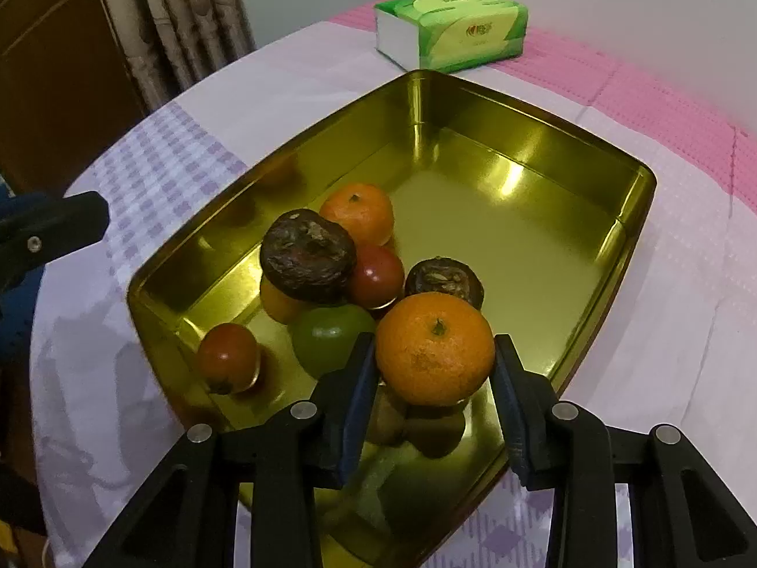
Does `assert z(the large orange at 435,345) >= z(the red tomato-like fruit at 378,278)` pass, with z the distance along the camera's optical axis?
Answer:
no
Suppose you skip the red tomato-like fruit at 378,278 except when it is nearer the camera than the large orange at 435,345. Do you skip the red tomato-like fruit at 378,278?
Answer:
yes
